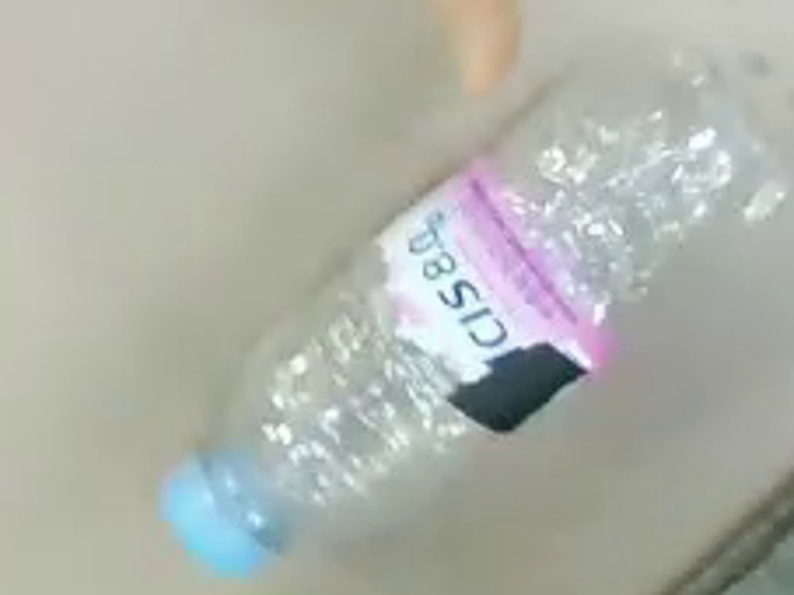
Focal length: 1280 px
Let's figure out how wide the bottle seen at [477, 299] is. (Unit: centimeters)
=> 5.3
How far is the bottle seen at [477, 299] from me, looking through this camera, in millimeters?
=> 269
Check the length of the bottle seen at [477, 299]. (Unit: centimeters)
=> 18.2
